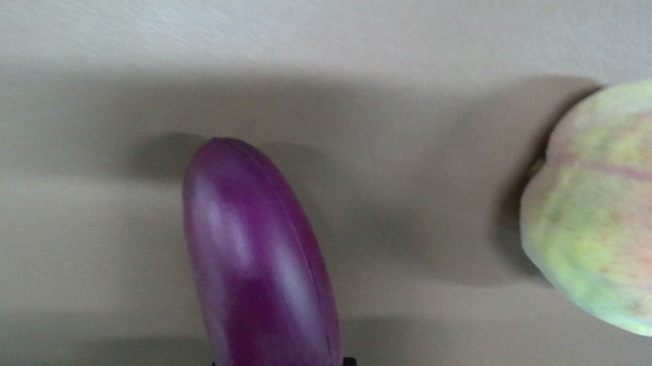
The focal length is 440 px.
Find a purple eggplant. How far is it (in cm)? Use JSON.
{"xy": [259, 269], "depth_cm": 10.8}
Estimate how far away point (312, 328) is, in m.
0.12
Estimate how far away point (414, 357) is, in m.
0.18
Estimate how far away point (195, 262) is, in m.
0.12
